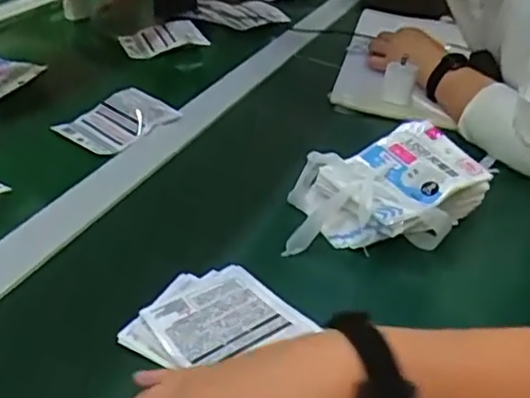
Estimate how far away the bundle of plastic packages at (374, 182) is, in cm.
63.6
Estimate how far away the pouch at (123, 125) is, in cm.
77.0
